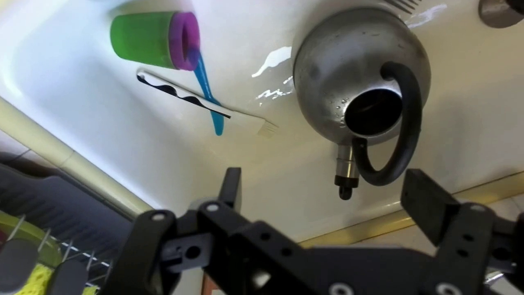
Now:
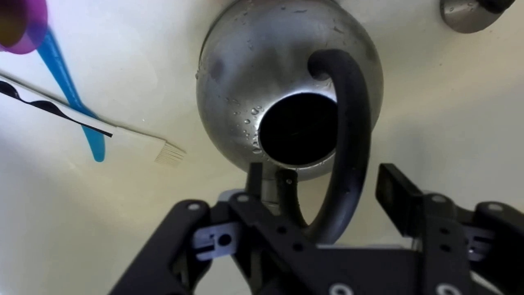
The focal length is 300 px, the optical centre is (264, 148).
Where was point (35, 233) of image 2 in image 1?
[188, 183]
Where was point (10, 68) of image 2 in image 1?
[173, 77]
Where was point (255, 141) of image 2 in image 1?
[342, 120]
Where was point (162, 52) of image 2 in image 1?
[268, 58]
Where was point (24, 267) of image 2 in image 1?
[186, 203]
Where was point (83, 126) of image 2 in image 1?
[212, 111]
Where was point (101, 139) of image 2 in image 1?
[222, 119]
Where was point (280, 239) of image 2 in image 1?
on the gripper
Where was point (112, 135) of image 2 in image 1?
[230, 117]
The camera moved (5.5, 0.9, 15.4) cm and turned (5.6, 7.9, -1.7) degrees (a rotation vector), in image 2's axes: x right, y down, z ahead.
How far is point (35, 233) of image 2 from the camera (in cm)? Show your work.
In image 1: (188, 183)
Lens distortion: small
With the camera's turn undone = (188, 183) rotated by (-5.6, -7.9, 1.7) degrees = (139, 213)
Parallax in x = 139 - 35 = 104 px
Pixels from centre = 139 - 264 = -125 px
Depth = (focal length * move right - pixels from centre * move ahead) / parallax = (300 * 5.5 - (-125) * 15.4) / 104 = (1650 - (-1925)) / 104 = 3575 / 104 = 34.4 cm
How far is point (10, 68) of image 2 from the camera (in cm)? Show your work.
In image 1: (173, 77)
Lens distortion: small
With the camera's turn undone = (173, 77) rotated by (-5.6, -7.9, 1.7) degrees = (130, 101)
Parallax in x = 130 - 10 = 120 px
Pixels from centre = 130 - 264 = -134 px
Depth = (focal length * move right - pixels from centre * move ahead) / parallax = (300 * 5.5 - (-134) * 15.4) / 120 = (1650 - (-2063.6)) / 120 = 3713.6 / 120 = 30.9 cm
